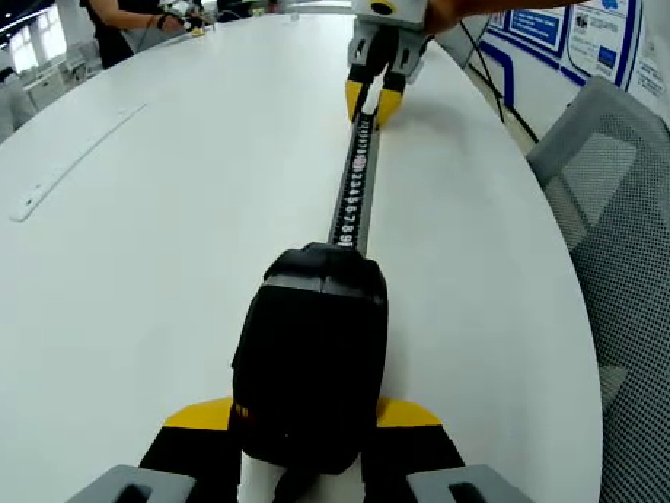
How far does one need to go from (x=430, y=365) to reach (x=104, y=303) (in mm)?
216

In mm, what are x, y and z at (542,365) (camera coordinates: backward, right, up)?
(-154, 133, -70)

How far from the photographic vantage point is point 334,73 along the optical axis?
1.588ft

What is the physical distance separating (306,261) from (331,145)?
24.0 centimetres

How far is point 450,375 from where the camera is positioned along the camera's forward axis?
0.502ft

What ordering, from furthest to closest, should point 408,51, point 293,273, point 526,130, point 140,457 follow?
point 526,130 > point 408,51 > point 140,457 > point 293,273

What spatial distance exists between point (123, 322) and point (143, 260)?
0.05 metres

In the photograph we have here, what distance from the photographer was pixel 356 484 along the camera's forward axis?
0.375 ft

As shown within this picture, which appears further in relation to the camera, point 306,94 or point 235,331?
point 306,94

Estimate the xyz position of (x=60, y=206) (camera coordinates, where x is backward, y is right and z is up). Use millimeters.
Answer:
(-241, -304, 54)

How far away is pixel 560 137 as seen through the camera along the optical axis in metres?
0.28

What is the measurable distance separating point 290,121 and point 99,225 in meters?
0.24

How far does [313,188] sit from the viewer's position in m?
0.25

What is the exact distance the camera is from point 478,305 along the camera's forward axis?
184 mm

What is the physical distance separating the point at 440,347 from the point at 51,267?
31.3cm

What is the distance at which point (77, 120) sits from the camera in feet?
1.39

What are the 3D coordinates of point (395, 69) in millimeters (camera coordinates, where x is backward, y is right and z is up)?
(-298, 70, 203)

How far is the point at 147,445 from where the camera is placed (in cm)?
11.6

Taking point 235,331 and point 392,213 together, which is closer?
point 235,331

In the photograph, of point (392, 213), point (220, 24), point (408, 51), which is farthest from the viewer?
point (220, 24)

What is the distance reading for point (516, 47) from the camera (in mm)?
2022

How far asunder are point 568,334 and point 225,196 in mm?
290

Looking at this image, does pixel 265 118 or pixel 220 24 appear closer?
pixel 265 118
